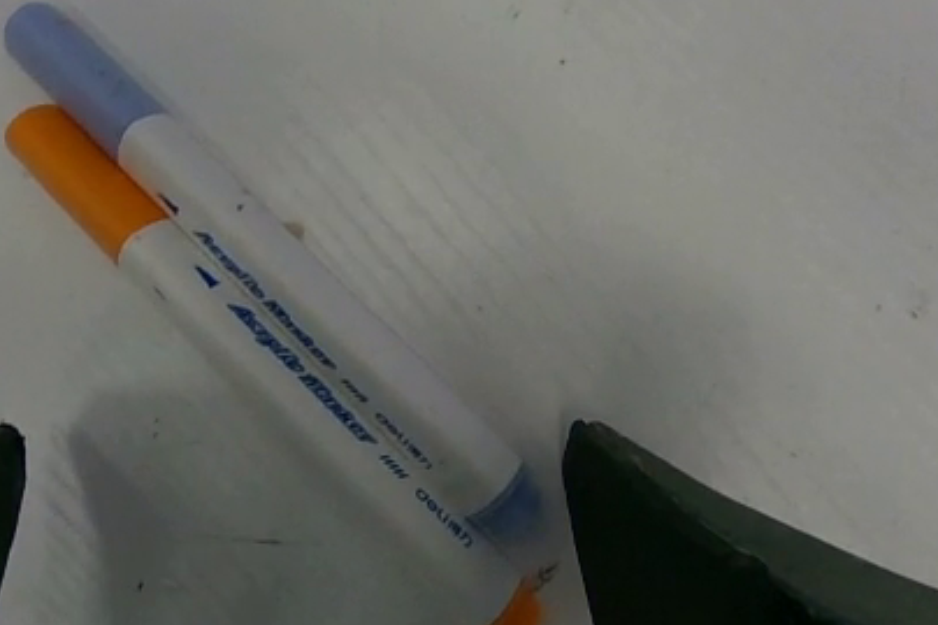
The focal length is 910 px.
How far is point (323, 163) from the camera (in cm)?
15.8
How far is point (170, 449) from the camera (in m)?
0.160
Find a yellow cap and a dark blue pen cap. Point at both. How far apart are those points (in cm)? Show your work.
Yellow cap: pixel (66, 161), depth ≈ 15.6 cm
Dark blue pen cap: pixel (75, 70), depth ≈ 15.7 cm
Difference in the image plane ≈ 1.6 cm
Depth difference = 15.7 - 15.6 = 0.1 cm
Total distance = sqrt(difference in the image plane^2 + depth difference^2) = sqrt(1.6^2 + 0.1^2) = 1.6 cm
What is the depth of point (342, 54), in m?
0.158
